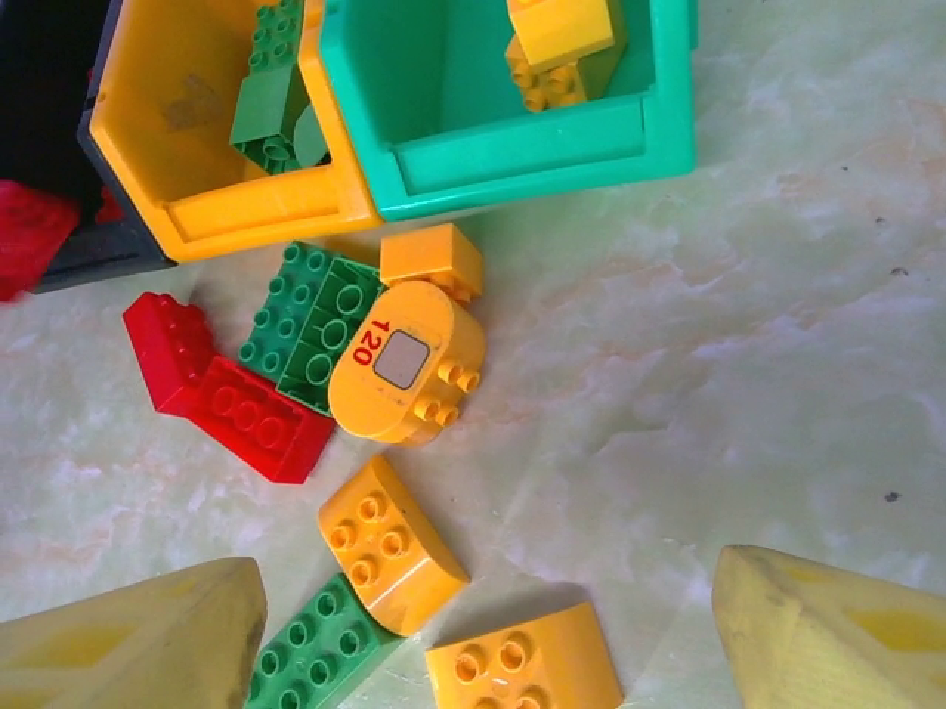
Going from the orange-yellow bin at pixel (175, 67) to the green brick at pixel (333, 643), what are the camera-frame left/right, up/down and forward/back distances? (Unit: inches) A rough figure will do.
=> 4 to the right, 10 down, 3 back
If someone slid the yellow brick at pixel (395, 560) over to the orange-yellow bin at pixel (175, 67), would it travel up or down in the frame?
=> up
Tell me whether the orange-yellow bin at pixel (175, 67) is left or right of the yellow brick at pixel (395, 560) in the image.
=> left
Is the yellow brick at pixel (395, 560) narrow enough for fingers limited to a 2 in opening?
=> yes
